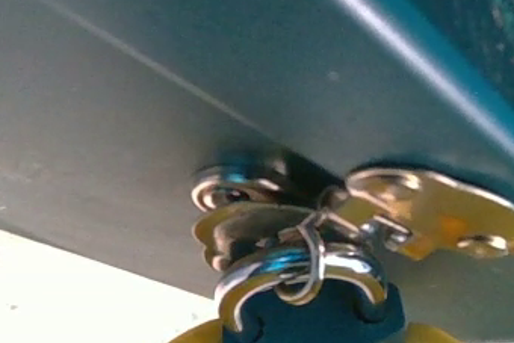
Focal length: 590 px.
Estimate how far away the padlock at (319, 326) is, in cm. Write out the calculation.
Actual size ≈ 2.5 cm
Opposite edges: (222, 340), (403, 315)
Apparent size = sqrt((403 - 222)^2 + (340 - 315)^2) = 183 px
Distance = focal length * actual size / apparent size = 590 * 2.5 / 183 = 8.1 cm
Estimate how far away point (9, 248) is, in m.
0.120
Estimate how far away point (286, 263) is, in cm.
7.6
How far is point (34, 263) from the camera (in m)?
0.124
